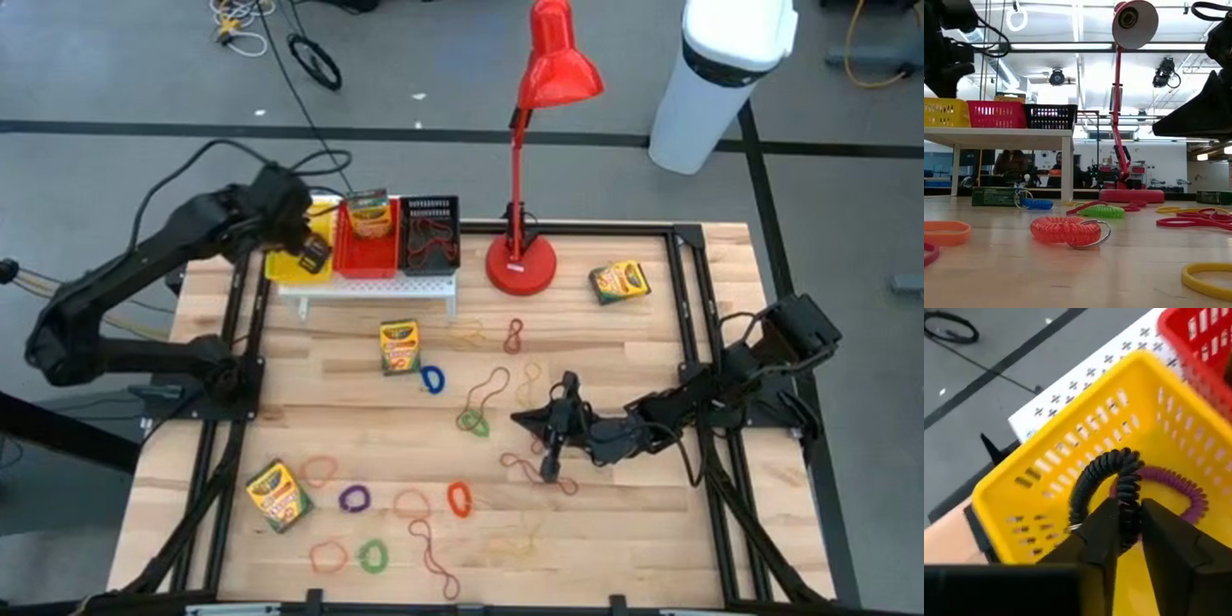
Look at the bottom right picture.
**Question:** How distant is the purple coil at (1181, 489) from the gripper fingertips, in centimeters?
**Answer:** About 6.3 centimeters straight-line.

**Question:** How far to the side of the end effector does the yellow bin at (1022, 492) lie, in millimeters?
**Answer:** 56 millimeters to the left, approximately.

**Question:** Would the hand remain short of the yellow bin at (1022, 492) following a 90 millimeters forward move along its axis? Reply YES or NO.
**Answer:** NO

